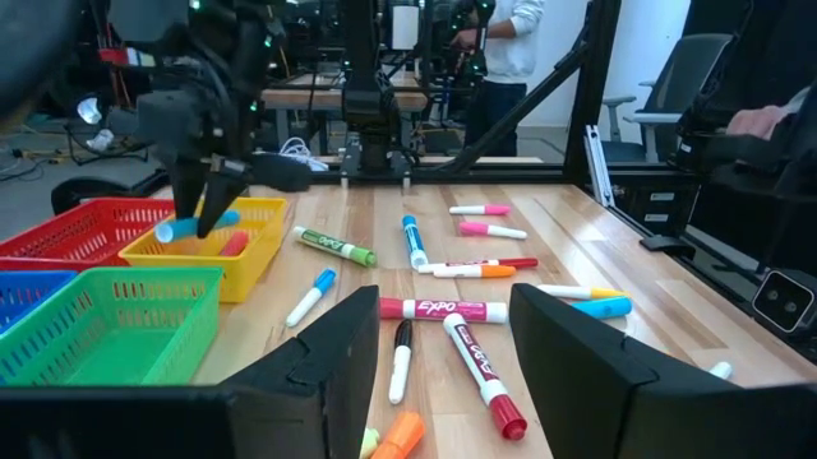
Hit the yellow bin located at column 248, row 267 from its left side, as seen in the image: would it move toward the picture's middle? Yes
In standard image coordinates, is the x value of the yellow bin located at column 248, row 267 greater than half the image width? No
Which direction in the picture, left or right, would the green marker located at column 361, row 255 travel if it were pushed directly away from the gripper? Left
